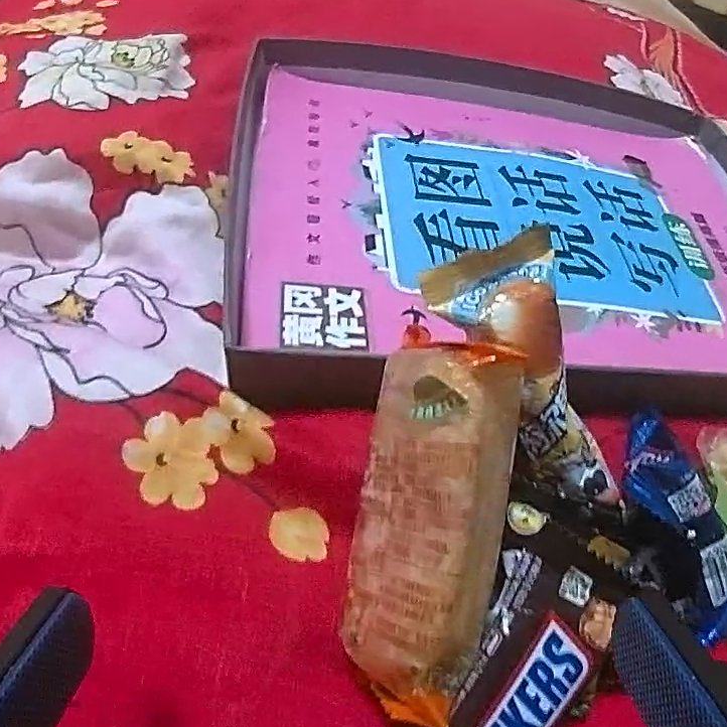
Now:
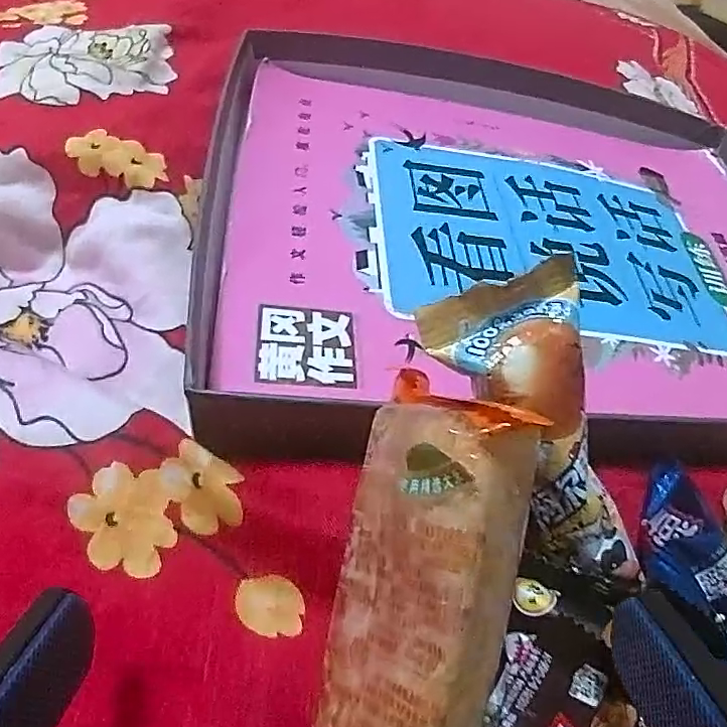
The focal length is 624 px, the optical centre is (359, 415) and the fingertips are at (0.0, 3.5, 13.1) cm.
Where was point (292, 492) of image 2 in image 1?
[316, 436]
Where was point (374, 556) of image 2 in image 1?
[388, 476]
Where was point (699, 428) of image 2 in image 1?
[673, 379]
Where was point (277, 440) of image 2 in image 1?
[303, 391]
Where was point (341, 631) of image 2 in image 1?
[362, 544]
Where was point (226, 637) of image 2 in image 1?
[261, 562]
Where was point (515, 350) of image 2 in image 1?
[501, 305]
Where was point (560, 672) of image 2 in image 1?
[550, 574]
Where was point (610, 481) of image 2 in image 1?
[593, 426]
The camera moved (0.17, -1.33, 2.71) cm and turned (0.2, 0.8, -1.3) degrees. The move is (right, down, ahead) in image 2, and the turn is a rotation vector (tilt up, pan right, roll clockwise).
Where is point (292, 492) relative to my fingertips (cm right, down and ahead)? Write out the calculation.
In image 1: (316, 436)
Lens distortion: small
Corrected for the turn = (316, 436) rotated by (-0.2, -0.8, 1.3) degrees = (307, 437)
Parallax in y = 437 - 492 = -55 px
Pixels from centre = 437 - 415 = 22 px
Depth = (focal length · move down - pixels from centre · move ahead) / parallax = (624 · (-1.33) - 22 · 2.71) / (-55) = (-829.92 - 59.62) / (-55) = -889.54 / (-55) = 16.2 cm
Right of the camera = (x - centre x) · depth / focal length = (292 - 359) · 16.2 / 624 = -1.7 cm
Down from the camera = (y - centre y) · depth / focal length = (492 - 415) · 16.2 / 624 = 2.0 cm
Offset = (right, down, depth) - fingertips = (-1.7, 2.0, 16.2) - (0.0, 3.5, 13.1) = (-1.7, -1.5, 3.1) cm
Between the fingers? no
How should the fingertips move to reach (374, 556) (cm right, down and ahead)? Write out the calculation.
In image 1: (388, 476)
Lens distortion: small
Corrected for the turn = (388, 476) rotated by (-0.2, -0.8, 1.3) degrees = (378, 479)
Parallax in y = 479 - 556 = -77 px
Pixels from centre = 479 - 415 = 64 px
Depth = (focal length · move down - pixels from centre · move ahead) / parallax = (624 · (-1.33) - 64 · 2.71) / (-77) = (-829.92 - 173.44) / (-77) = -1003.36 / (-77) = 13.0 cm
Right of the camera = (x - centre x) · depth / focal length = (374 - 359) · 13.0 / 624 = 0.3 cm
Down from the camera = (y - centre y) · depth / focal length = (556 - 415) · 13.0 / 624 = 2.9 cm
Offset = (right, down, depth) - fingertips = (0.3, 2.9, 13.0) - (0.0, 3.5, 13.1) = (0.3, -0.6, -0.1) cm
Between the fingers? yes
